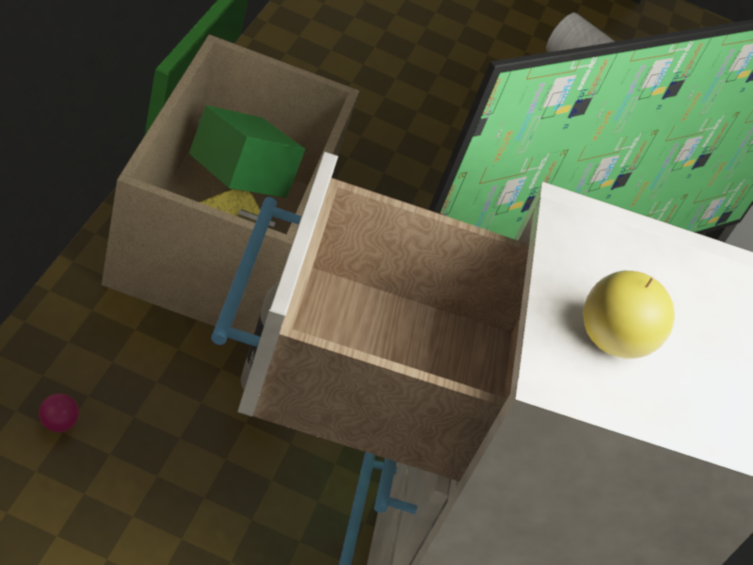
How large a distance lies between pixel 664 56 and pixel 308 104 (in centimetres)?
50.2

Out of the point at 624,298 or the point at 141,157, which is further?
the point at 141,157

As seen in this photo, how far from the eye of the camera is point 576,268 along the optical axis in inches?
36.09

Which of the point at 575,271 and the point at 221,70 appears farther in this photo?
the point at 221,70

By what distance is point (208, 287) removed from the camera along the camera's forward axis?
1334 millimetres

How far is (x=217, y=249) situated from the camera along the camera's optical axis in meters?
1.29

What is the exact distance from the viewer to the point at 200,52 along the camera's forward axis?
143.8 centimetres

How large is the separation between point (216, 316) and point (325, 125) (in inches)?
12.00

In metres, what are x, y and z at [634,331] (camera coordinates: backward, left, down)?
(-0.821, -0.181, 0.035)

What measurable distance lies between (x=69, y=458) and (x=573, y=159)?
23.76 inches

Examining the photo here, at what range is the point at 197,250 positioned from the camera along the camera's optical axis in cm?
129.7

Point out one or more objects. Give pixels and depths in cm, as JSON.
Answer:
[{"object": "ball", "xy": [58, 412], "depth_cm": 119.8}]

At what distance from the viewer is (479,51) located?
1912mm

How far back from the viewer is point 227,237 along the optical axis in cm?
127.4

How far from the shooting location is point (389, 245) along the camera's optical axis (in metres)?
1.01

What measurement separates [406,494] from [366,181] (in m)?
0.64

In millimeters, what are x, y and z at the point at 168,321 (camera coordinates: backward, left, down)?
(-1363, 242, 45)

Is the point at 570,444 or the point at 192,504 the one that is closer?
the point at 570,444
